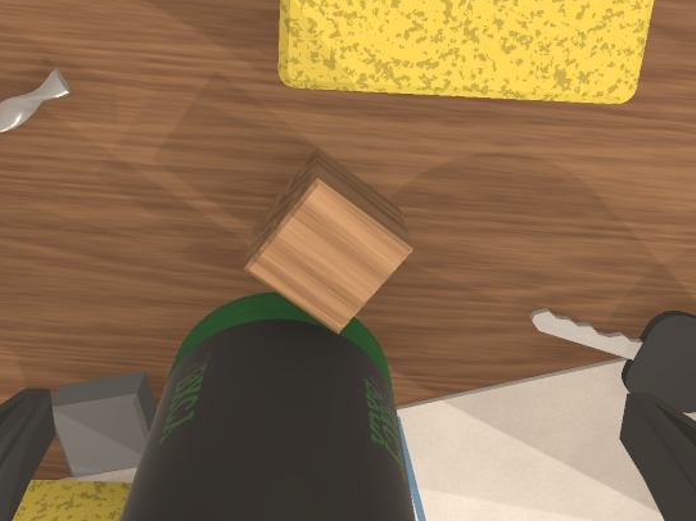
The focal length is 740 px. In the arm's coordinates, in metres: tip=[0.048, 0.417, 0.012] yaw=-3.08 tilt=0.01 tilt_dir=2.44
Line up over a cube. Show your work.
Cube: at (328, 241)
Spot straight below the gripper: (333, 297)
Error right in the picture ≈ -0.001 m
Error up in the picture ≈ 0.013 m
Picture right, in the arm's axes = (cos(yaw), sin(yaw)) = (cos(-3.08), sin(-3.08)) = (-0.998, -0.062)
Picture up, in the arm's axes = (-sin(yaw), cos(yaw)) = (0.062, -0.998)
Move = error right × picture right + error up × picture up = -0.001 × (-0.998, -0.062) + 0.013 × (0.062, -0.998) = (0.002, -0.013) m
Goal = tip + move = (0.048, 0.417) + (0.002, -0.013) = (0.050, 0.404) m
Length of the move = √(0.002² + (-0.013)²) = 0.013 m
Lined up already (within 0.02 m)? 0.013 < 0.02, so yes
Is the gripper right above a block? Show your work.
Block: at (104, 422)
Spot straight below the gripper: (333, 297)
Error right in the picture ≈ -0.059 m
Error up in the picture ≈ -0.044 m
Picture right, in the arm's axes = (cos(yaw), sin(yaw)) = (cos(-3.08), sin(-3.08)) = (-0.998, -0.062)
Picture up, in the arm's axes = (-sin(yaw), cos(yaw)) = (0.062, -0.998)
Move = error right × picture right + error up × picture up = -0.059 × (-0.998, -0.062) + (-0.044) × (0.062, -0.998) = (0.056, 0.048) m
Goal = tip + move = (0.048, 0.417) + (0.056, 0.048) = (0.104, 0.465) m
Length of the move = √(0.056² + 0.048²) = 0.074 m
Lined up (within 0.02 m)? 0.074 ≥ 0.02, so no
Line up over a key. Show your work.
Key: at (661, 354)
Spot straight below the gripper: (333, 297)
Error right in the picture ≈ 0.089 m
Error up in the picture ≈ -0.028 m
Picture right, in the arm's axes = (cos(yaw), sin(yaw)) = (cos(-3.08), sin(-3.08)) = (-0.998, -0.062)
Picture up, in the arm's axes = (-sin(yaw), cos(yaw)) = (0.062, -0.998)
Move = error right × picture right + error up × picture up = 0.089 × (-0.998, -0.062) + (-0.028) × (0.062, -0.998) = (-0.091, 0.022) m
Goal = tip + move = (0.048, 0.417) + (-0.091, 0.022) = (-0.043, 0.439) m
Length of the move = √((-0.091)² + 0.022²) = 0.094 m
Lined up already (within 0.02 m)? 0.094 ≥ 0.02, so no
